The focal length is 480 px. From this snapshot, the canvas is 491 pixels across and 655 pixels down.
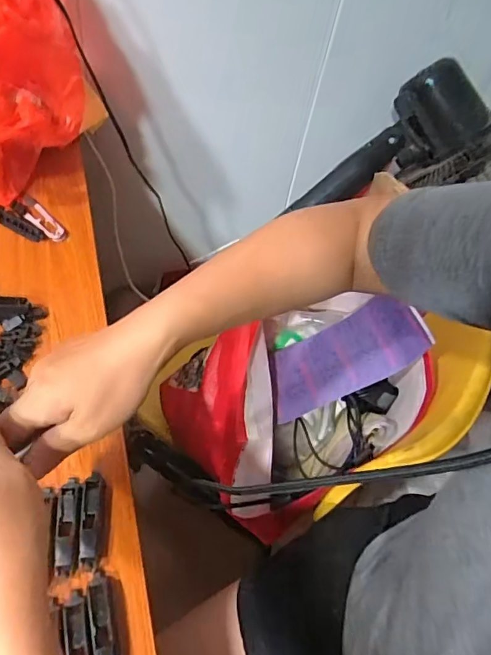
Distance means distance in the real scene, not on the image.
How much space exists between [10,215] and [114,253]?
1.367 ft

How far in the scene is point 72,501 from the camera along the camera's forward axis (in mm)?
382

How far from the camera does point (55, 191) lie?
0.59 m

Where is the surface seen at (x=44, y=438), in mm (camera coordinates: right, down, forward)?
(-125, 68, 287)

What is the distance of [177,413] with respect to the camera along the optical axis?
0.74m

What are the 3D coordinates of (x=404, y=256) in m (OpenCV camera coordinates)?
(0.104, -0.049, 0.333)

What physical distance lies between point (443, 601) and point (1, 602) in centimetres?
21.4

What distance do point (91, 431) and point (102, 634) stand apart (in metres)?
0.17

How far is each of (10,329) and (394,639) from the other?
416 mm

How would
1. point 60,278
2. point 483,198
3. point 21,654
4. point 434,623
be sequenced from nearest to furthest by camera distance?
point 21,654, point 434,623, point 483,198, point 60,278

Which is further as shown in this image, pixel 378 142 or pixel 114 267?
pixel 114 267

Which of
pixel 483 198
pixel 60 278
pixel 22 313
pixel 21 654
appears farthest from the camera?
pixel 60 278

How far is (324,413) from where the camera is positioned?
0.67m

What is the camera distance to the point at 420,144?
0.89 metres

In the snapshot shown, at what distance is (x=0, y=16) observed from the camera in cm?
43.2

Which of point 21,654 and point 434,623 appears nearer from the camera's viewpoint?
point 21,654

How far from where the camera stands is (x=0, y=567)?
20.0 cm

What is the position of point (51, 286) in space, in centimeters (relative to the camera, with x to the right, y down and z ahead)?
(-22.0, -4.7, 51.9)

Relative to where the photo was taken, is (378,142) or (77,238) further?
(378,142)

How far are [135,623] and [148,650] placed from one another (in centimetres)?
2.0

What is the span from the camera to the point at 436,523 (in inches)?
11.13

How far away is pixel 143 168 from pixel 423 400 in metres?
0.63

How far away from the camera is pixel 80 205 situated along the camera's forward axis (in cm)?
58.5
